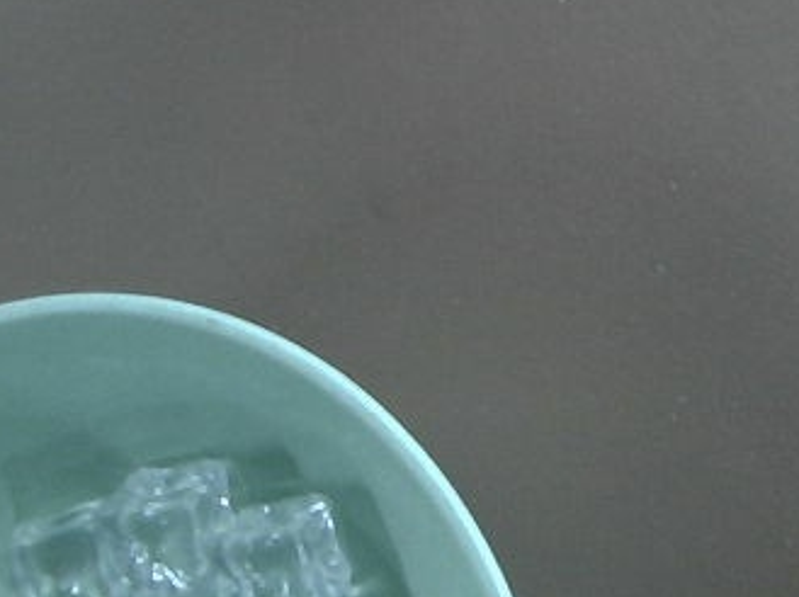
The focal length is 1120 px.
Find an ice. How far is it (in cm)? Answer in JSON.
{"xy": [285, 556], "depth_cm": 20.2}
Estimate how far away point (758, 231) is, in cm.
20.6
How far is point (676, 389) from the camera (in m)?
0.205
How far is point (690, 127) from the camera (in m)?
0.212
